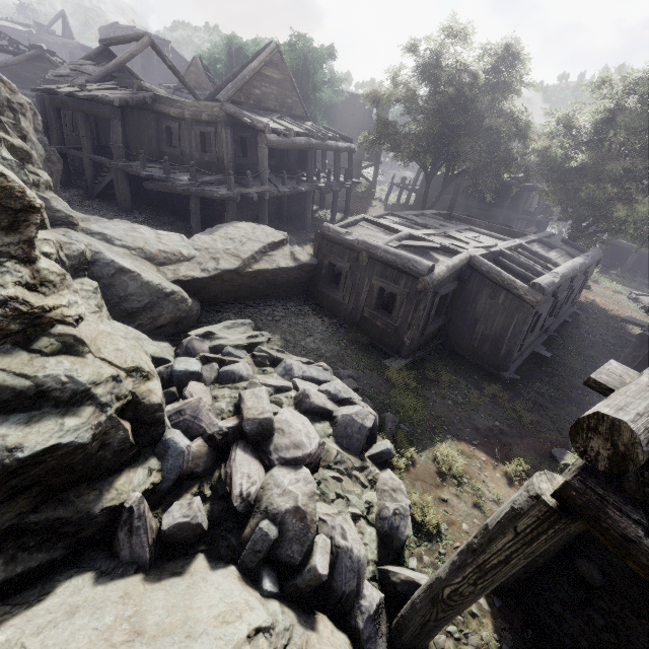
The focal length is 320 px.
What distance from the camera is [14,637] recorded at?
10.3 ft

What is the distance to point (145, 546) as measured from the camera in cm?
407

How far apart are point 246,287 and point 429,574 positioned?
9.11 meters

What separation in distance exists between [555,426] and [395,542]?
6.56 metres

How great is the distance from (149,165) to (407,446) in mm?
16923

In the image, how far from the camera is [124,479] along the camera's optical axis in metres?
4.44

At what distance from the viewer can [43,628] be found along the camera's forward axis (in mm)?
3238

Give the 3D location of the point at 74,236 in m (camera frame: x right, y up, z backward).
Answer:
(-5.58, 1.96, -7.24)

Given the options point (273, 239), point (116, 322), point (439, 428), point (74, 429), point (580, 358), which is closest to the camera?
point (74, 429)

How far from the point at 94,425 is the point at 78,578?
179 cm

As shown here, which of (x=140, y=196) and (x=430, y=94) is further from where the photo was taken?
(x=430, y=94)

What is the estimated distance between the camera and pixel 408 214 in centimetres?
1487

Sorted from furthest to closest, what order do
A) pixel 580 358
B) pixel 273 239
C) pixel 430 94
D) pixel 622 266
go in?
pixel 622 266 → pixel 430 94 → pixel 580 358 → pixel 273 239

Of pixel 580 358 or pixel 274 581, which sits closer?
pixel 274 581

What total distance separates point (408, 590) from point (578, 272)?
1255 cm

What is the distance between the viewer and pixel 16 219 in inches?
150

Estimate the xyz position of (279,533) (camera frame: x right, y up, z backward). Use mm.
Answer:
(-606, -2811, -4355)

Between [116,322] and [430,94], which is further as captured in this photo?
[430,94]

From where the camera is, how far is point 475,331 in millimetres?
10703

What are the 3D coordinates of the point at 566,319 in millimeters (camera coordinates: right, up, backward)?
(11087, 209, -14875)

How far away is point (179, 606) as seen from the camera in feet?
11.7

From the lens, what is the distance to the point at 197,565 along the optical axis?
165 inches

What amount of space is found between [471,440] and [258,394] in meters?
5.50
